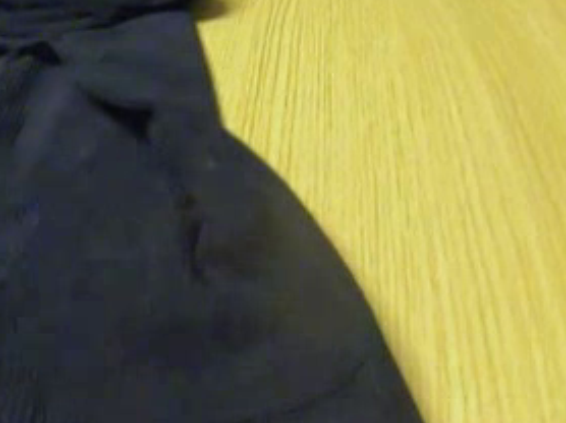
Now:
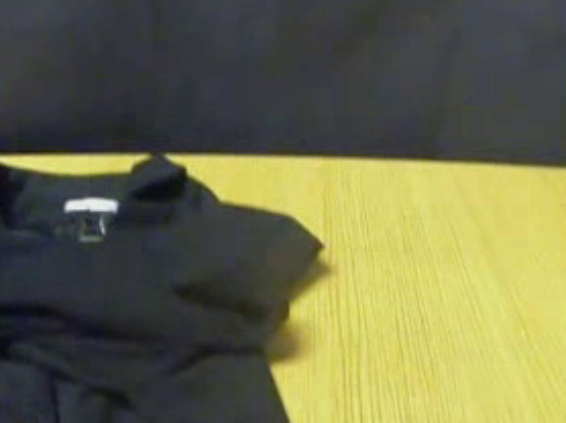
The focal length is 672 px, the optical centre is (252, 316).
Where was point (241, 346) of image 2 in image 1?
[167, 3]
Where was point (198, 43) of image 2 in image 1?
out of view
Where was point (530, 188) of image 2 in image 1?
out of view
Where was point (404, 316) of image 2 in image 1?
out of view
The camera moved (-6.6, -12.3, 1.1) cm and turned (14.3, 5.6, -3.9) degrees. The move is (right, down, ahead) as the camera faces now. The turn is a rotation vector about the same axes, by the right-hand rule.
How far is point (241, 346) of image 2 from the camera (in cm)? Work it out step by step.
Same point in image 1: (167, 3)
Lens distortion: too large to triangulate
Estimated depth ~ 34.4 cm
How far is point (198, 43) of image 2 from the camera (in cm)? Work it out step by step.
Same point in image 1: out of view, so can't triangulate
Estimated depth ~ 58.9 cm
